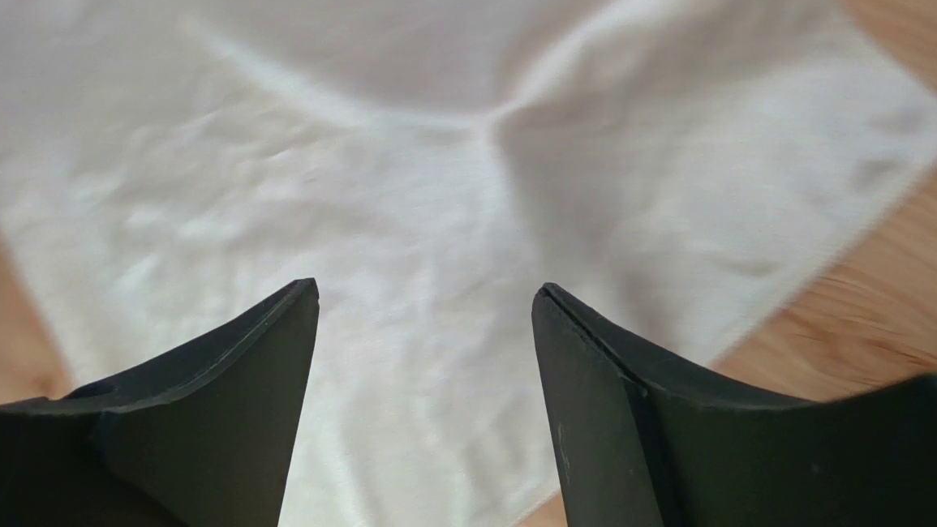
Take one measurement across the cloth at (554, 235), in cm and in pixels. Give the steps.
True size ≈ 46.3 cm
Edge pixels: (4, 235), (860, 235)
Size in the image = 860 − 4 = 856 px
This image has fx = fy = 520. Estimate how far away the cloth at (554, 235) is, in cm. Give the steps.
Distance = focal length × true size ÷ size in the image = 520 × 46.3 ÷ 856 = 28.1 cm
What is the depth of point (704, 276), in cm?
24.4
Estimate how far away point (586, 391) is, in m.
0.099
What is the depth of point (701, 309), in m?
0.245
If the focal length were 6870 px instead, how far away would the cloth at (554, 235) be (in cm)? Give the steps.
Distance = focal length × true size ÷ size in the image = 6870 × 46.3 ÷ 856 = 371.6 cm
